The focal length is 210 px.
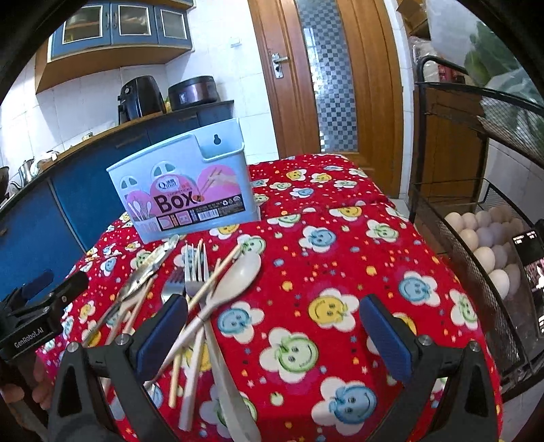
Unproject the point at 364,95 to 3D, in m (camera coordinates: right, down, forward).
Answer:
(0.563, -0.859, 0.970)

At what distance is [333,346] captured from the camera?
0.405 ft

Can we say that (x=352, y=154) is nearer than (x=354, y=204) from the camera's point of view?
No

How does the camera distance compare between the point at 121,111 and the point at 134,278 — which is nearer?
the point at 134,278

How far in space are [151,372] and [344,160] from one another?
0.454 metres

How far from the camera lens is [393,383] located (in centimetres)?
8.9

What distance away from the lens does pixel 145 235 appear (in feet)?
0.890

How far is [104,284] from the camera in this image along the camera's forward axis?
22.0cm

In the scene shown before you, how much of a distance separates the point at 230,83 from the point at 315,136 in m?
0.713

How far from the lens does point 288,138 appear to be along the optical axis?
1.290 metres

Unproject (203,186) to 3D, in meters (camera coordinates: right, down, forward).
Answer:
(-0.083, -0.060, 0.236)

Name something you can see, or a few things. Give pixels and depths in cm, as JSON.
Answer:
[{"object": "cream spoon", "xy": [235, 275], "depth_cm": 18.6}]

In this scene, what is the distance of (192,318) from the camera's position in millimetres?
162

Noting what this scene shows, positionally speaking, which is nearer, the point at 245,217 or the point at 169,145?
the point at 169,145

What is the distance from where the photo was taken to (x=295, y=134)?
1.260 m

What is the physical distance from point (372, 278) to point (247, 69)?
1.483 metres

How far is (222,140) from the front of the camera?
259 millimetres

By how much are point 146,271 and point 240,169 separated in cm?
16.8
